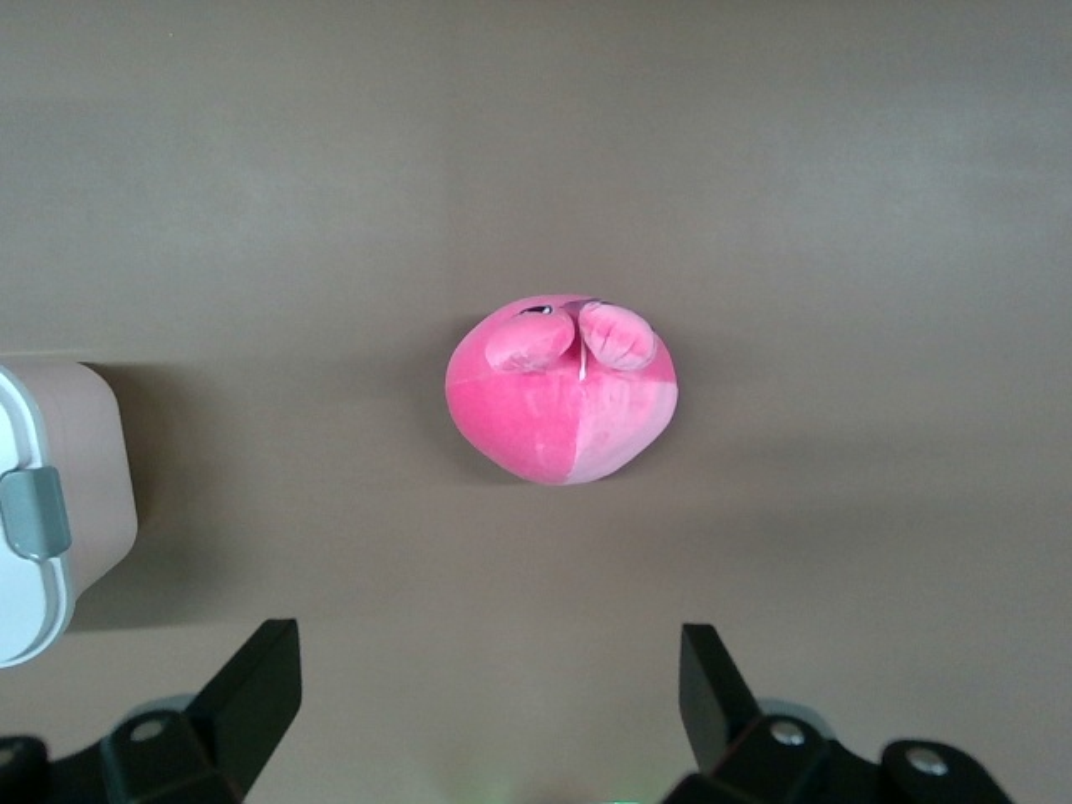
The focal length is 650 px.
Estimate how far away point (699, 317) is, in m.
0.587
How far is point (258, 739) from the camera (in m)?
0.131
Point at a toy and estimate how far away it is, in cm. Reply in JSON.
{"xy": [560, 381], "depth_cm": 43.6}
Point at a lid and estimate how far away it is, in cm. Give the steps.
Pixel: (36, 531)
Endpoints: (36, 409), (36, 655)
Size in pixels = 655 - 409 = 246 px
Physical size ~ 18.3 cm
Distance = focal length * physical size / size in pixels = 650 * 18.3 / 246 = 48.4 cm
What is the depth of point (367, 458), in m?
0.603
